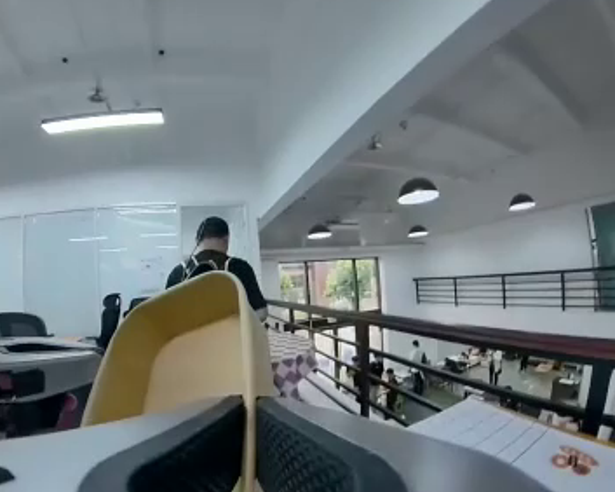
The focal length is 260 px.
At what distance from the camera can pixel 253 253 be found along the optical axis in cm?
349.1

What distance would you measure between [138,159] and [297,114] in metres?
2.28

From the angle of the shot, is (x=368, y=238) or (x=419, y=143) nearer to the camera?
(x=419, y=143)

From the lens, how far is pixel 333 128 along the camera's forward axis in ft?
6.08

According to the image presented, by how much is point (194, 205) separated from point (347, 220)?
3864 mm

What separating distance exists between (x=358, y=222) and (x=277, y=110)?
13.087ft

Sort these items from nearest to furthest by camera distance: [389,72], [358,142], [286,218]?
[389,72]
[358,142]
[286,218]

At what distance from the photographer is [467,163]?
17.420 feet

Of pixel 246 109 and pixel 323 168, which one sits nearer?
pixel 323 168

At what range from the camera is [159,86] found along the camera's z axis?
2636 millimetres

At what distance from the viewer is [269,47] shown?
100.53 inches

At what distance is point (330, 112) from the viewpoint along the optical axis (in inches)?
73.84

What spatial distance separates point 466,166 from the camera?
547.5 centimetres

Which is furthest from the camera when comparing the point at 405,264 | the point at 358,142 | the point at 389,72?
the point at 405,264

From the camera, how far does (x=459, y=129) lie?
4.21 meters

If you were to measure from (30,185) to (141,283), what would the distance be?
2200 mm

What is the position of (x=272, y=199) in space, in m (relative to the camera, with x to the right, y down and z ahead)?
(-0.400, -0.548, 3.113)

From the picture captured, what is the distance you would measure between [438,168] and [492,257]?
246.5 cm

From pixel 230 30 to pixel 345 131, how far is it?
1809 millimetres

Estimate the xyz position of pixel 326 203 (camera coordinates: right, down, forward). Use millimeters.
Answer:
(469, -1026, 6471)

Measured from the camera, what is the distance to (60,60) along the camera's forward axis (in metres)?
1.77

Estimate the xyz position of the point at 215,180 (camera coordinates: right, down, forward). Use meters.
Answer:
(-1.240, -0.920, 3.478)

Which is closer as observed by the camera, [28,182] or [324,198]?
[28,182]
